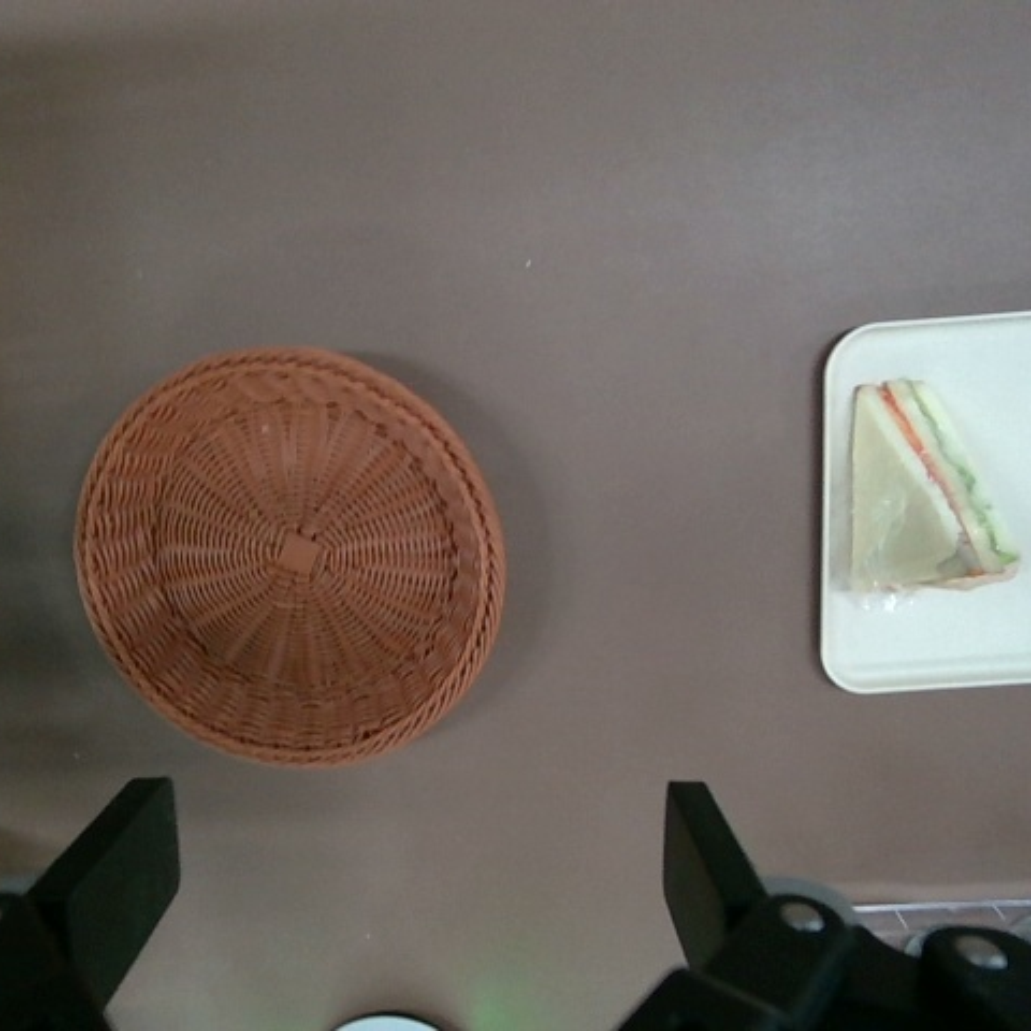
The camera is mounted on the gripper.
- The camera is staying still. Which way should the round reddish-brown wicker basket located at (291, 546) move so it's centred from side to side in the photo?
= right
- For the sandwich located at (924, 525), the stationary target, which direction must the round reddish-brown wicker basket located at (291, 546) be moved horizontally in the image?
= right
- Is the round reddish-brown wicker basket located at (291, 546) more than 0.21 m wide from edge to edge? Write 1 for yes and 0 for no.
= 1
